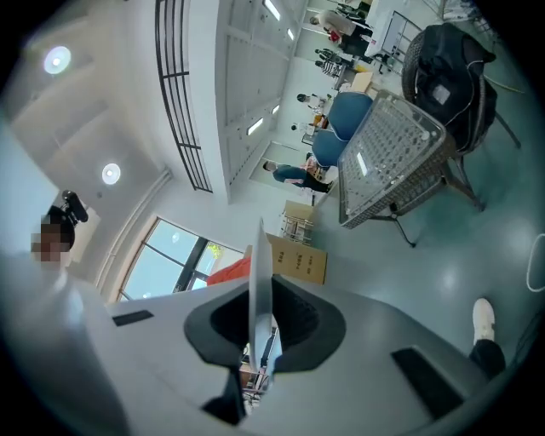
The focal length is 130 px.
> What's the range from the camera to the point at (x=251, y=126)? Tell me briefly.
The distance between the lens and the point at (x=251, y=126) is 124.0 inches.
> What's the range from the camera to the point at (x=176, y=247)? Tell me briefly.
The distance between the lens and the point at (x=176, y=247) is 125.9 inches.
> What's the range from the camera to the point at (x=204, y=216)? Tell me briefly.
The distance between the lens and the point at (x=204, y=216) is 141.6 inches.
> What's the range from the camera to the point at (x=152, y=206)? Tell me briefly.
The distance between the lens and the point at (x=152, y=206) is 133.0 inches.
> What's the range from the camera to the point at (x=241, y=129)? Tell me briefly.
The distance between the lens and the point at (x=241, y=129) is 131.3 inches.
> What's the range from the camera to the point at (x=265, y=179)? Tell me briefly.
The distance between the lens and the point at (x=265, y=179) is 192.0 inches.
